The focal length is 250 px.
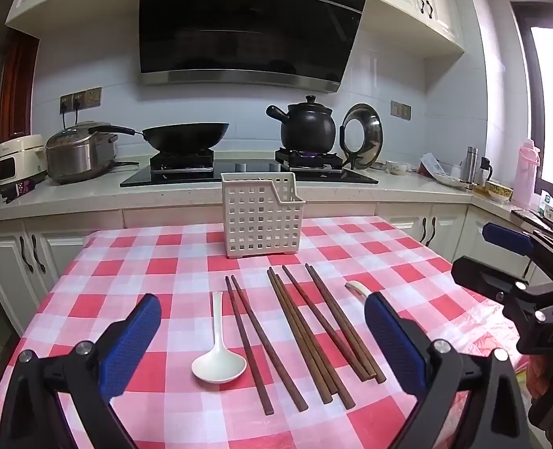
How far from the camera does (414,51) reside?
111.1 centimetres

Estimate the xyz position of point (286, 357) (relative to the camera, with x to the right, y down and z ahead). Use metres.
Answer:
(0.013, 0.149, 0.248)

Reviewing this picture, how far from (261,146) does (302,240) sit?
741mm

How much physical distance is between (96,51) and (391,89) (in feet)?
5.36

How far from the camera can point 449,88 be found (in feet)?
3.46

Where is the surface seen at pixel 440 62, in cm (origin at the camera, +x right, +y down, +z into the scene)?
(106.0, -102.4, 104.3)

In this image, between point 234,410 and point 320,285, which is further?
point 320,285

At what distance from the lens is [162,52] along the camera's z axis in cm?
73.2

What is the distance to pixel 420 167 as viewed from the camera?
49.71 inches

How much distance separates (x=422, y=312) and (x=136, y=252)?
0.53 meters

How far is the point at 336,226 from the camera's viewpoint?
638 millimetres

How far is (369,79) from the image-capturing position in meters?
1.15

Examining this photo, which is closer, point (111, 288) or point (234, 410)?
point (234, 410)

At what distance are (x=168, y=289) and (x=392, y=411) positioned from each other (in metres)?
0.34

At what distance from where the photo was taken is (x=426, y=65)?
115.9cm

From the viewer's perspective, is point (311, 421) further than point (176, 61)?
No

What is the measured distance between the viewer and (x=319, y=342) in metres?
0.27
